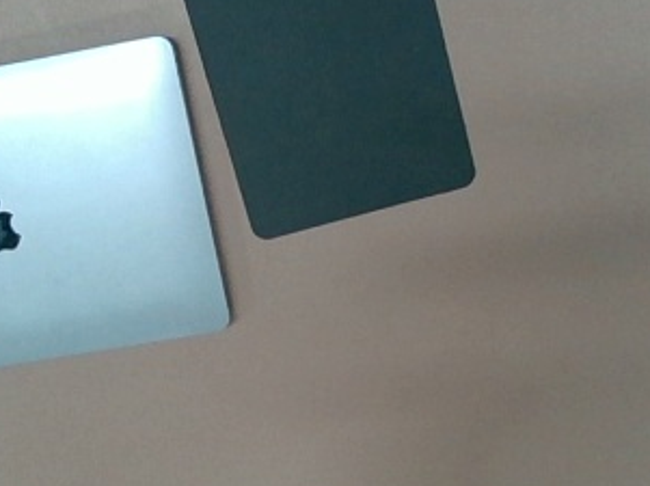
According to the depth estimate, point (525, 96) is 58.6 centimeters from the camera.
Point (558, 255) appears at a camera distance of 61.3 centimeters.
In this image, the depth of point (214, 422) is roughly 64.2 centimeters.
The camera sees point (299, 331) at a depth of 62.6 centimeters.
